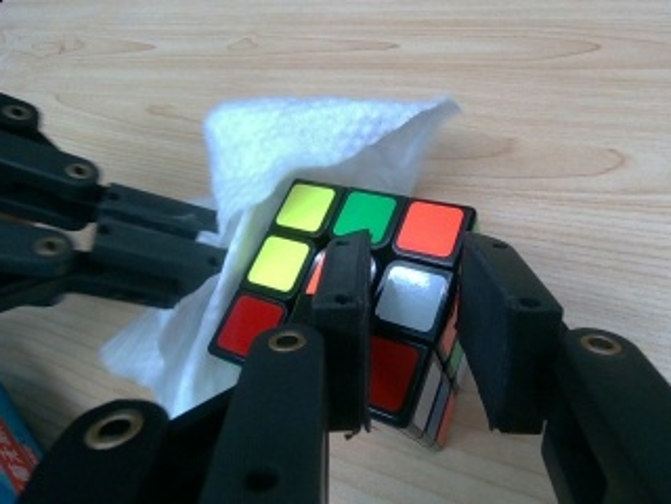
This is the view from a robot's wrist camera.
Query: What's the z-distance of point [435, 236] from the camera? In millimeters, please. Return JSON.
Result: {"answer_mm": 100}
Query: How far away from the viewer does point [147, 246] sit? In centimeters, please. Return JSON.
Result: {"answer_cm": 11.6}
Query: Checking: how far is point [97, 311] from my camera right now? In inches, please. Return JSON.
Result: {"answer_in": 8.5}
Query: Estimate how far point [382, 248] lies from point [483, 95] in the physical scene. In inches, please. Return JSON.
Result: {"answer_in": 5.4}
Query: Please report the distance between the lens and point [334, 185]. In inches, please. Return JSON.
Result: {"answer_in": 4.7}
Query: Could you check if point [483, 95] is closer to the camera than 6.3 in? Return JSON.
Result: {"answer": false}
